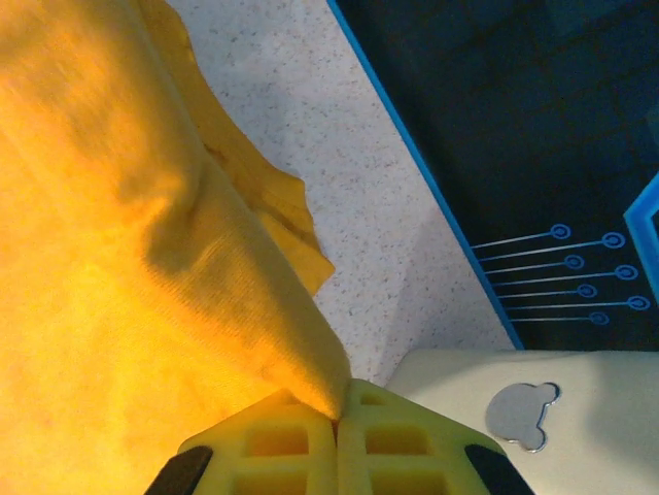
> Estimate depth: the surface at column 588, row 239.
0.374 metres
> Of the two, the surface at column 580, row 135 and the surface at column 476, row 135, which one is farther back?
the surface at column 476, row 135
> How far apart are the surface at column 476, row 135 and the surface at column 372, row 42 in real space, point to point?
0.132 metres
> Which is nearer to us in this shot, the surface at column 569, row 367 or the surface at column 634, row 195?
the surface at column 569, row 367
